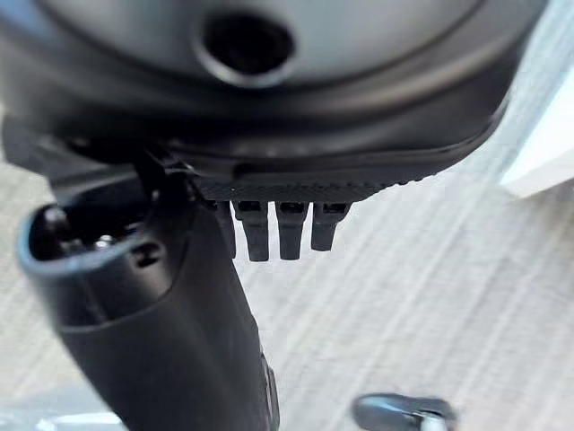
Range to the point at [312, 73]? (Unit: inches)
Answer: 1.9 in
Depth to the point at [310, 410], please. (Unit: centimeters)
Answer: 52.9 cm
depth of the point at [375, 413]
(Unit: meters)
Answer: 0.505 m
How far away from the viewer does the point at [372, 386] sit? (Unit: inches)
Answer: 20.3 in
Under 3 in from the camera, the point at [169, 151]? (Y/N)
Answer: Y
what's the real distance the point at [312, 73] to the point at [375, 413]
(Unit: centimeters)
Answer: 61.5 cm
